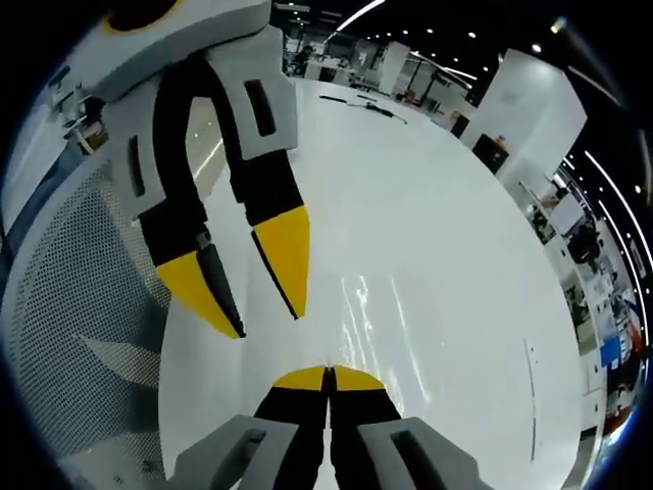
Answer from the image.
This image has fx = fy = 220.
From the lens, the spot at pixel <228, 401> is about 14.9 cm away.
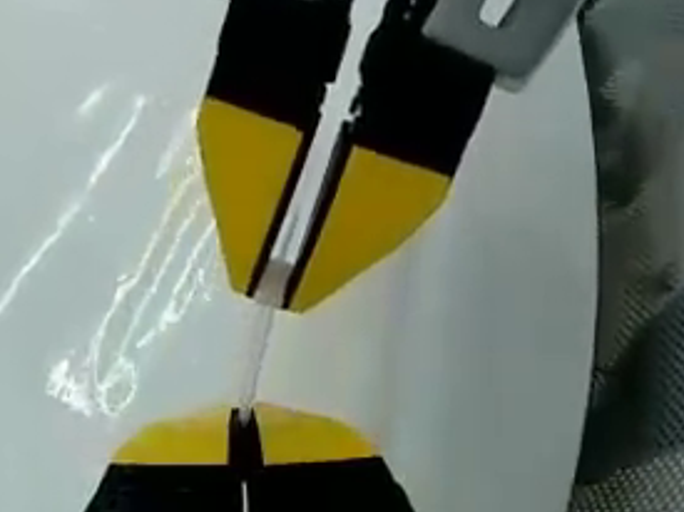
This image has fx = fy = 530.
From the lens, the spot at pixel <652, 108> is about 26.5 cm away.
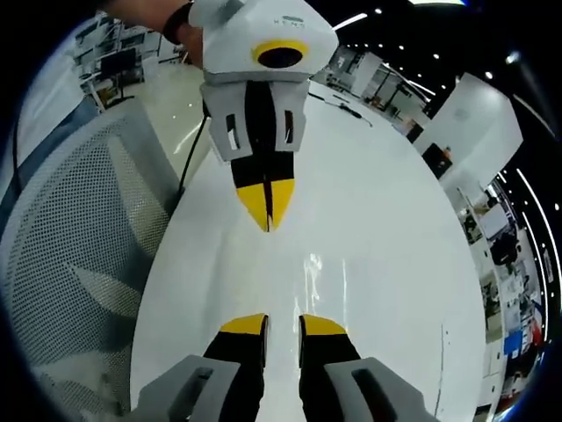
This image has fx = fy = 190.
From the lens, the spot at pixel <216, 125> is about 11.5 cm away.
